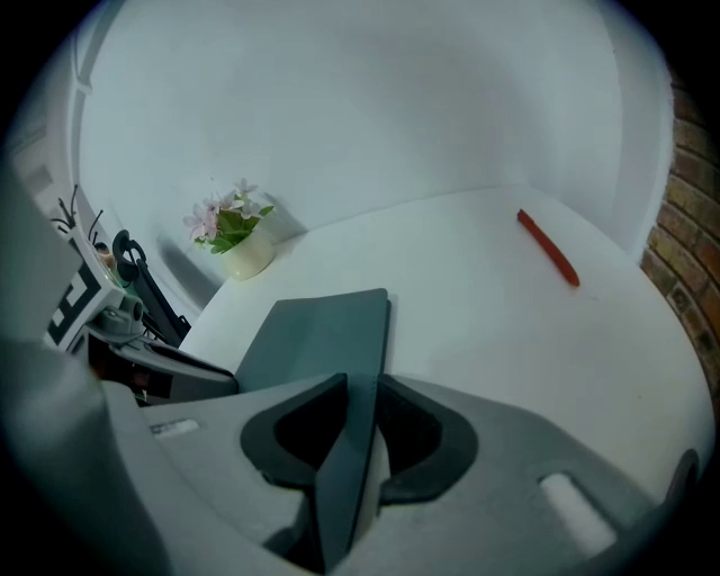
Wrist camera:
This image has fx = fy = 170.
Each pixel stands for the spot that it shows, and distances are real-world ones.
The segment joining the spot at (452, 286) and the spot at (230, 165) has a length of 544 mm.
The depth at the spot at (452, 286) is 153 mm.
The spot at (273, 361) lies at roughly 146 mm from the camera.
